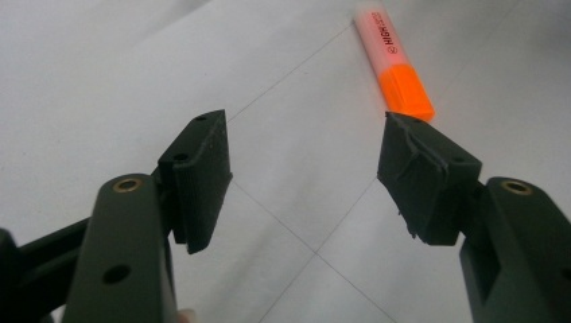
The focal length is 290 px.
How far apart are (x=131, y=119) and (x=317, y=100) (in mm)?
119

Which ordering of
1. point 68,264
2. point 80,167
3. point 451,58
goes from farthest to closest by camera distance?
point 451,58 → point 80,167 → point 68,264

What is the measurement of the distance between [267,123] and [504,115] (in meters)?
0.16

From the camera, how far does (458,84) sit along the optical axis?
0.21m

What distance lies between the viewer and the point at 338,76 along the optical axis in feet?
0.68

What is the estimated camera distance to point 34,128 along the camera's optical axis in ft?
0.58

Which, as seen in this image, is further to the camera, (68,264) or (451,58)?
(451,58)

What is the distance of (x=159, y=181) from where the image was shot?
0.08m

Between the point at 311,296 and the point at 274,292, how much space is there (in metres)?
0.02

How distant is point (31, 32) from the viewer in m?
0.22

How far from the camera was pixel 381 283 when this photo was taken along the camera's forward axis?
0.451ft

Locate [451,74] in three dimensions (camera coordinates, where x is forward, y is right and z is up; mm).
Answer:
(211, 122, 63)

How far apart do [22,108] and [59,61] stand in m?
0.04

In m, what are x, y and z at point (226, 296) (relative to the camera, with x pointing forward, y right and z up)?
(0.132, -0.026, -0.062)

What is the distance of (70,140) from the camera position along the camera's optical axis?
172mm

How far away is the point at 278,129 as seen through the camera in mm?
181

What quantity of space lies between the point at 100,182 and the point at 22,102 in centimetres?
8.7

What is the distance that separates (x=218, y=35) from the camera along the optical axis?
0.23 m

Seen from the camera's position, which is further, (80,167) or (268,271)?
(80,167)

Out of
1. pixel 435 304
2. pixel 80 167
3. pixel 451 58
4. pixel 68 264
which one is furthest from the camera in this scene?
pixel 451 58

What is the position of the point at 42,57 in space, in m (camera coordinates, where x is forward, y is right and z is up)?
(0.207, -0.173, 0.075)

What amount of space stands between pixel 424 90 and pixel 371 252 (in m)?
0.11

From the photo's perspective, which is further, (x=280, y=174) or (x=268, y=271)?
(x=280, y=174)
